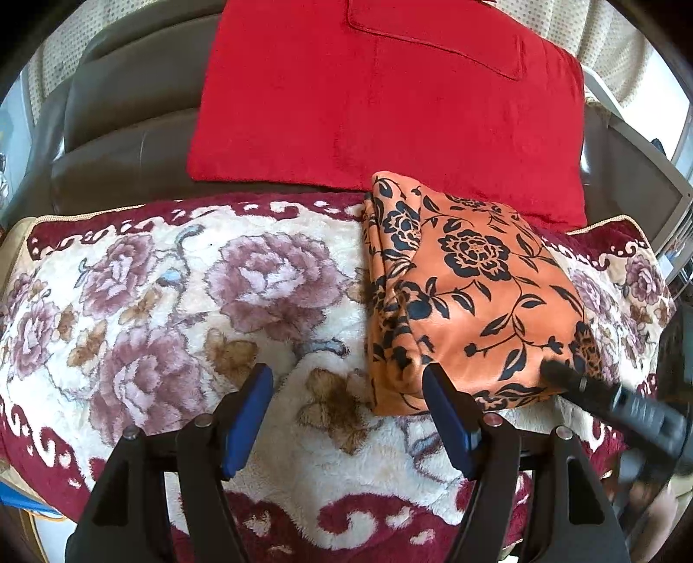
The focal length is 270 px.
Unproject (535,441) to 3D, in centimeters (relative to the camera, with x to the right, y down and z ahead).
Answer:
(6.3, 4.8, 6.2)

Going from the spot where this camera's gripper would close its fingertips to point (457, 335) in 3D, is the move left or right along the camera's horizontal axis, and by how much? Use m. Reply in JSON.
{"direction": "right", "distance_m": 0.071}

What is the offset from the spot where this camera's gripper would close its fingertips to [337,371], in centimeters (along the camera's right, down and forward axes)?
(-0.6, 2.3, 6.9)

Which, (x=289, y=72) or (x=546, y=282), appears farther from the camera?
(x=289, y=72)

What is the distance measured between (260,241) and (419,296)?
0.590 feet

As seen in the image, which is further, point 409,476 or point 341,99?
point 341,99

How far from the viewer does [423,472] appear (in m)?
0.157

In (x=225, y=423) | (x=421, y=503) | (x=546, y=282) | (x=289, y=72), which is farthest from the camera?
(x=289, y=72)

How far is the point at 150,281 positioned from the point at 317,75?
0.365 meters

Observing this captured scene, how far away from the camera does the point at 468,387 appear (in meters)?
0.142

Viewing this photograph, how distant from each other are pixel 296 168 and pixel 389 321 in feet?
0.978

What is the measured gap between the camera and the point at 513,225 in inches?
9.83

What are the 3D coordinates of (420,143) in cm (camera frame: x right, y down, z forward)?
(11.9, -24.5, 36.4)

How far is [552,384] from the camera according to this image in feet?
0.450

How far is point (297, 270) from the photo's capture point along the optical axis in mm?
253

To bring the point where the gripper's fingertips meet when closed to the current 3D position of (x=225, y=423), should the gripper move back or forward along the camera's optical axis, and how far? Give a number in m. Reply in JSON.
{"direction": "back", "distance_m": 0.060}

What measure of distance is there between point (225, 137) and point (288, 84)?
0.123 meters

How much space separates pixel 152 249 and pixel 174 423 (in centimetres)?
21.1

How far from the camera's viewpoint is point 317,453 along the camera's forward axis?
161 millimetres

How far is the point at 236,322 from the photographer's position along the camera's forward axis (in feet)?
0.686

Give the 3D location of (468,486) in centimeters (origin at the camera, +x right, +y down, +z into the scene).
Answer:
(9.3, 14.3, 14.8)

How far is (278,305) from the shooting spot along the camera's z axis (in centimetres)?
22.7

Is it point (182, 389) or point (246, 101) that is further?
point (246, 101)

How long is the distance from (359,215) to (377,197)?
7.5 centimetres

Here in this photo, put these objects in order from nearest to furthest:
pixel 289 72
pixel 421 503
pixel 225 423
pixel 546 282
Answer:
1. pixel 225 423
2. pixel 421 503
3. pixel 546 282
4. pixel 289 72

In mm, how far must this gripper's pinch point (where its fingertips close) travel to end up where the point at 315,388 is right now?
71

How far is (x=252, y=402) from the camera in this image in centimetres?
8.7
